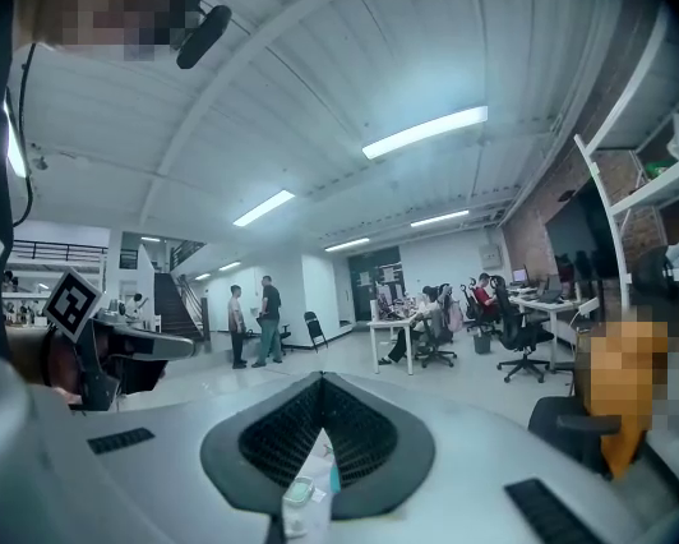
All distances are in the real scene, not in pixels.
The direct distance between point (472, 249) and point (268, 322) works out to 5.00 m.
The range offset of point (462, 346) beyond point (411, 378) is 0.83 m.
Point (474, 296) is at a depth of 4.19 m.
